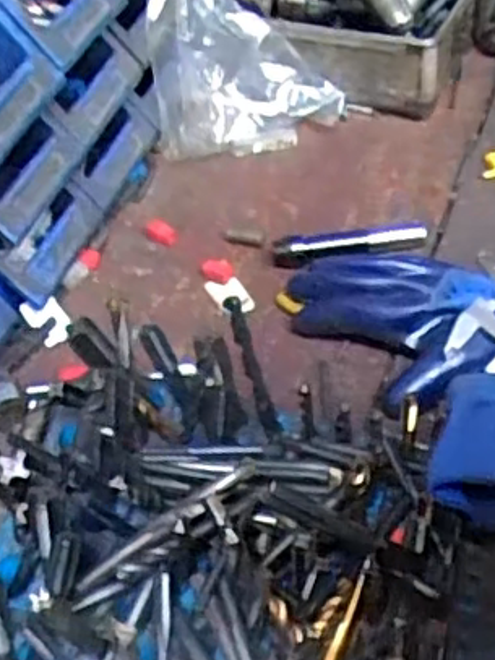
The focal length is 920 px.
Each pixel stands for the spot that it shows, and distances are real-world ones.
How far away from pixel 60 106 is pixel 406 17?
29.9 cm

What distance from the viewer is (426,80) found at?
772 mm

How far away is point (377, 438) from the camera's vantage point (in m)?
0.55

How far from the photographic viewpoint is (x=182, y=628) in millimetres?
455

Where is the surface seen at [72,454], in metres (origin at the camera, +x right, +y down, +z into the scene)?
(-0.098, 0.070, 0.520)

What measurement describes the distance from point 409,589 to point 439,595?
0.058 feet

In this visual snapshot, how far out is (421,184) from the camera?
29.47 inches

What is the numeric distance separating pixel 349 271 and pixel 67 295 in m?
0.21

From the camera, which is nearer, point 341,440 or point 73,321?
point 341,440

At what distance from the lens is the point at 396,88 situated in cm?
78.4

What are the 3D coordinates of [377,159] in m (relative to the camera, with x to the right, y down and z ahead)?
(0.111, -0.144, 0.775)

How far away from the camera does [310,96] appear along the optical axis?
79.1 cm

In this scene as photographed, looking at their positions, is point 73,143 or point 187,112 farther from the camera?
point 187,112

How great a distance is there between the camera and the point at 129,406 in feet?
1.73

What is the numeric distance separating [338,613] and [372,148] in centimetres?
44.8

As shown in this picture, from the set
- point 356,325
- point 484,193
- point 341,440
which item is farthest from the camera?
point 484,193

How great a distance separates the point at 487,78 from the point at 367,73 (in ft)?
0.38

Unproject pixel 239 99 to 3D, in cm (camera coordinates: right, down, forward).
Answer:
(-0.6, -19.6, 78.8)

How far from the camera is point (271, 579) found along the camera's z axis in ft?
1.52

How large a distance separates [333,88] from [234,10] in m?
0.11

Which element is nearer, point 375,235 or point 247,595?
point 247,595

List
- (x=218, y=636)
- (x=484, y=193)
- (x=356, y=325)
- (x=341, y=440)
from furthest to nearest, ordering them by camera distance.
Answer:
(x=484, y=193) → (x=356, y=325) → (x=341, y=440) → (x=218, y=636)

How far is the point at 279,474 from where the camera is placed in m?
0.50
